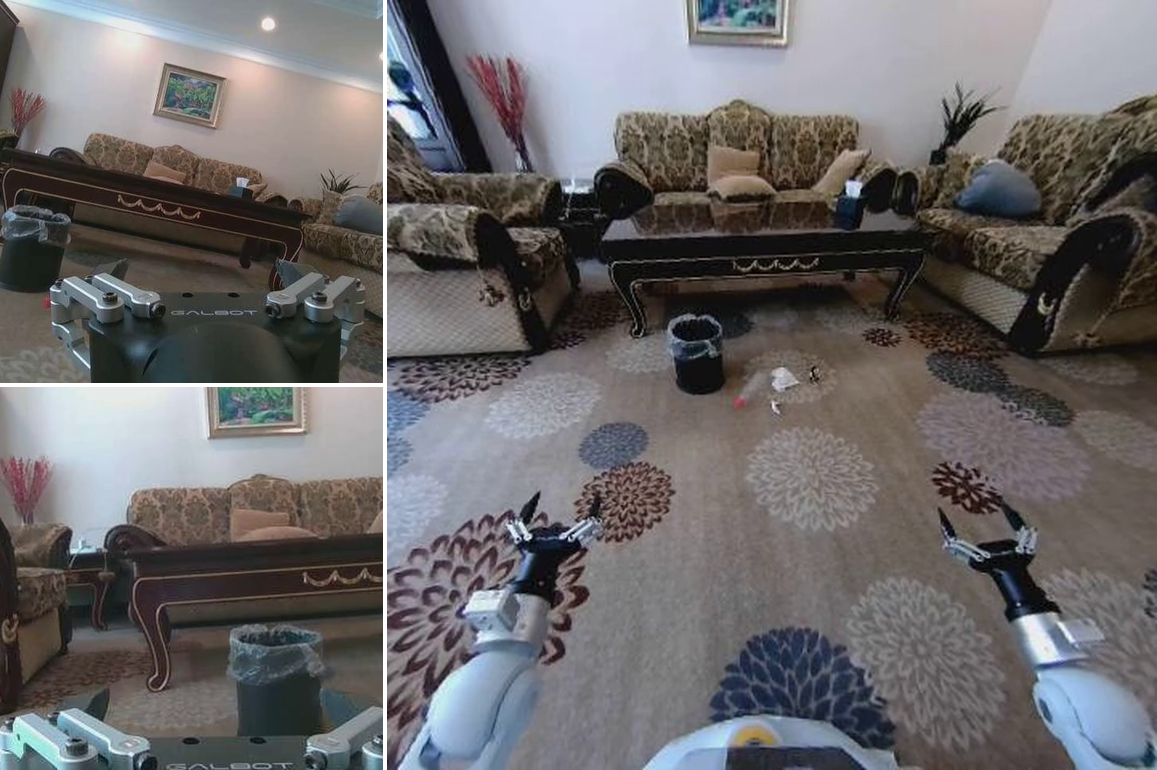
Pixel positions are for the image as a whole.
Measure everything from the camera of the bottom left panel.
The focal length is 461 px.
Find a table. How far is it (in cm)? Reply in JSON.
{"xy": [341, 557], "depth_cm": 164.9}
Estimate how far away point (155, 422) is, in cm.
369.1
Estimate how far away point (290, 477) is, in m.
3.781
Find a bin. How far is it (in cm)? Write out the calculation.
Location: (277, 678)
Opposite edges: (234, 680), (322, 680)
Size in the image = 322 − 234 = 88 px
Actual size ≈ 21.1 cm
Distance = focal length × actual size / size in the image = 461 × 21.1 / 88 = 110.5 cm
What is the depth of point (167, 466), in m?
3.727
